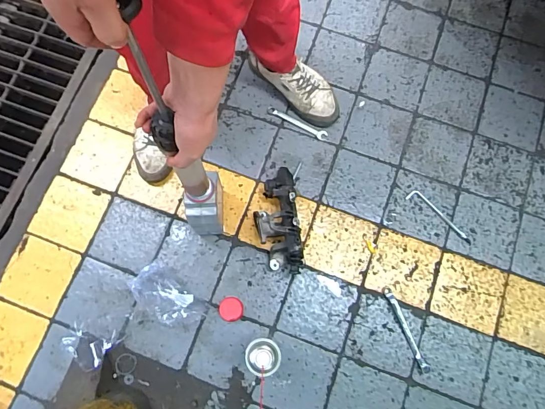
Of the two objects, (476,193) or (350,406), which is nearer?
(350,406)

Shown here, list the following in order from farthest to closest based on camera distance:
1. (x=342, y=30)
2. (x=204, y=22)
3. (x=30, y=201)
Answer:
(x=342, y=30) > (x=30, y=201) > (x=204, y=22)

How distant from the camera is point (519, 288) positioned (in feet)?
2.965

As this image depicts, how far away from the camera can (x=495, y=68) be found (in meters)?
1.060

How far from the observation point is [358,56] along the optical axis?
1.047 m

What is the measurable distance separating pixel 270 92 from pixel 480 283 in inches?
26.81

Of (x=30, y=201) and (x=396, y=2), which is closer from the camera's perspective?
(x=30, y=201)

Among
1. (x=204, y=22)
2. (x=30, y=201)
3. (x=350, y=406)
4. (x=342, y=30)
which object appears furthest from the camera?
(x=342, y=30)

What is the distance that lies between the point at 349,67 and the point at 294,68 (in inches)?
7.33

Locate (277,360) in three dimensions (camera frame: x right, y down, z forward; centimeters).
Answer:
(0.8, 27.8, 69.8)

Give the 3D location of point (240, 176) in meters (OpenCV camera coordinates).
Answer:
(-0.077, -0.067, 0.952)

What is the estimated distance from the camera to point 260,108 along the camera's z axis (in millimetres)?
1002

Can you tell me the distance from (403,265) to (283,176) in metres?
0.344

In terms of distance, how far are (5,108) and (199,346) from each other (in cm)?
80.5

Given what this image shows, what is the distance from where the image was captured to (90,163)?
0.944 meters

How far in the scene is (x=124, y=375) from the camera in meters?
0.822

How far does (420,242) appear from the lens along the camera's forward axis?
925 millimetres

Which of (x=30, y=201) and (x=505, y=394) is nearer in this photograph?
(x=505, y=394)

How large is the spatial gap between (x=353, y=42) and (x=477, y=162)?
0.447 m

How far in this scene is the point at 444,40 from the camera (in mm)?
1077

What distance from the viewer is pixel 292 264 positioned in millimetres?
848

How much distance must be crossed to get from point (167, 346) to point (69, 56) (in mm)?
808

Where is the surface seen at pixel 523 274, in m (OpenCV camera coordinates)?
(0.578, 0.161, 0.917)
